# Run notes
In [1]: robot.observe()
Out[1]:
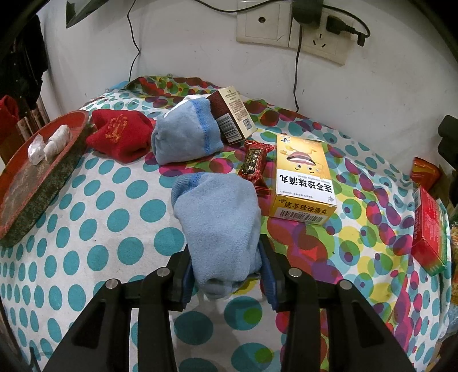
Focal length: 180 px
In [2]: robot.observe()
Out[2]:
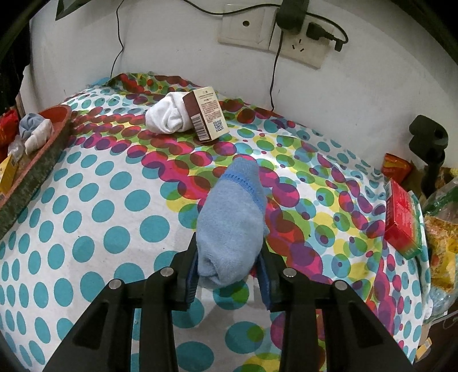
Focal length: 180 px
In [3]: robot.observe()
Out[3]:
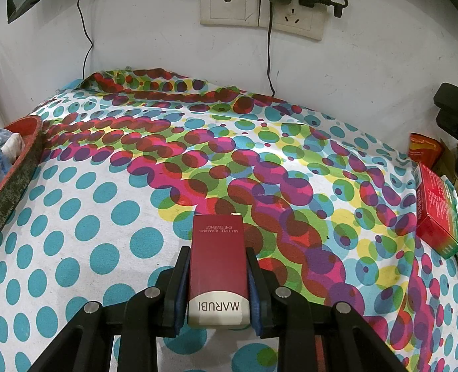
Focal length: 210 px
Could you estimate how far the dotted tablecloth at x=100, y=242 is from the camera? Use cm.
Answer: 12.4 centimeters.
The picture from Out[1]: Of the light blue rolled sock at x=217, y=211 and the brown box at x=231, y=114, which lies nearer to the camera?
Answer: The light blue rolled sock.
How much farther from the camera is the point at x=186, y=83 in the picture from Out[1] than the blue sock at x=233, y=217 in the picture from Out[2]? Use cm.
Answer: 21.3 centimeters.
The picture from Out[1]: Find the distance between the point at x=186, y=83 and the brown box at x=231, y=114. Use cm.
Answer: 20.8 centimeters.
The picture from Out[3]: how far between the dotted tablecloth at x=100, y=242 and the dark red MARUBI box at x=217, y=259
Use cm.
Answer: 9.2 centimeters.
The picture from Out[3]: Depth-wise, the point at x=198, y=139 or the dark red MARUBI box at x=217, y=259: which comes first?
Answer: The dark red MARUBI box at x=217, y=259.
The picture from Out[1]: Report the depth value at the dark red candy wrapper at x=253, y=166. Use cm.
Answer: 15.1 centimeters.
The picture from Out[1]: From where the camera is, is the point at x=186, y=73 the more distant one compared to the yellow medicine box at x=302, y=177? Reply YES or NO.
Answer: YES.
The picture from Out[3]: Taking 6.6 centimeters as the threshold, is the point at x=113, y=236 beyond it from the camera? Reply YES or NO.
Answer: YES.
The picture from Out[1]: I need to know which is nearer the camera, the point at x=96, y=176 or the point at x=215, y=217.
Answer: The point at x=215, y=217.
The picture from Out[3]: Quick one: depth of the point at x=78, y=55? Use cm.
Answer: 29.7 centimeters.
